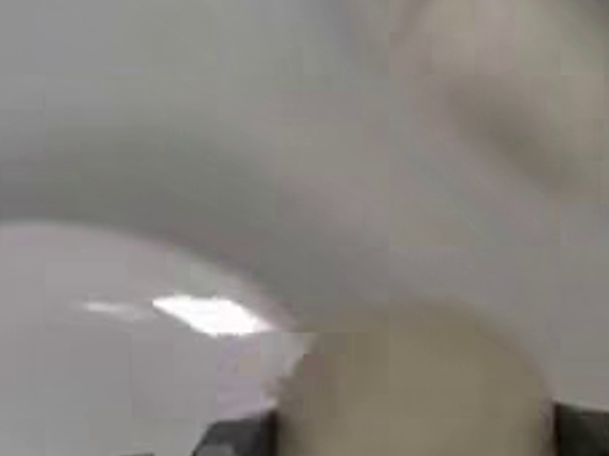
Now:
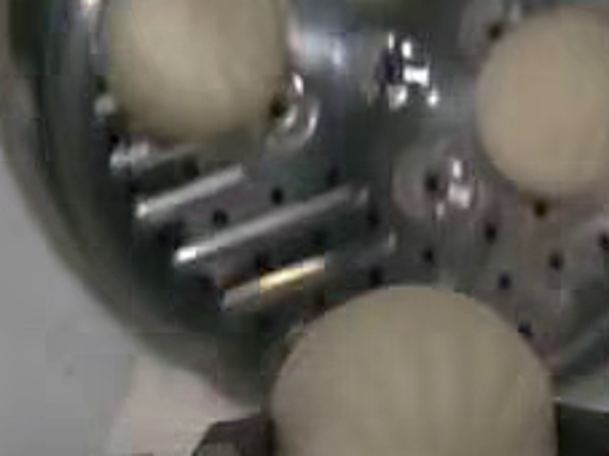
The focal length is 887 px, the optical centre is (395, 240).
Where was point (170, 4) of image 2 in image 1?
out of view
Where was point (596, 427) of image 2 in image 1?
on the gripper
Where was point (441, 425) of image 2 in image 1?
moved
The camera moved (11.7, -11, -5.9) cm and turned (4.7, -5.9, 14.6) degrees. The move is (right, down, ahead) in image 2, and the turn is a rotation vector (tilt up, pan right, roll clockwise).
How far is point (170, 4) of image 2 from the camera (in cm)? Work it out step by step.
Match in image 1: out of view, so can't triangulate
Depth by eye ≈ 32.4 cm
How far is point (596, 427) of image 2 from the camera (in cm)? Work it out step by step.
Match in image 1: it moves with the camera, so can't triangulate
Depth by eye ≈ 21.9 cm
